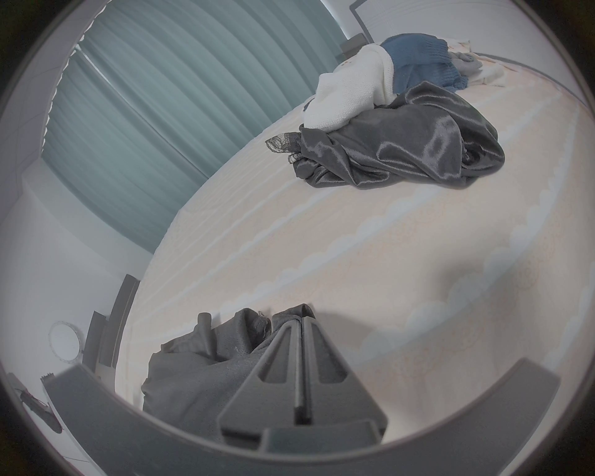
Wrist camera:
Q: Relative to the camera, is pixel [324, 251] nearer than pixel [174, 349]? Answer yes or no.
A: yes
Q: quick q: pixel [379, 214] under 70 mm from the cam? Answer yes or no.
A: no
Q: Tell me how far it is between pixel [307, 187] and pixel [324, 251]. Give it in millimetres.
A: A string stretched from pixel [307, 187] to pixel [324, 251] would measure 107 mm.
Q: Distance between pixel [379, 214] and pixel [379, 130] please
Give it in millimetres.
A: Straight-line distance, pixel [379, 214] to pixel [379, 130]: 83 mm.
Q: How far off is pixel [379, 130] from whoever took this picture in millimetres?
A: The distance from the camera to pixel [379, 130] is 123 mm.
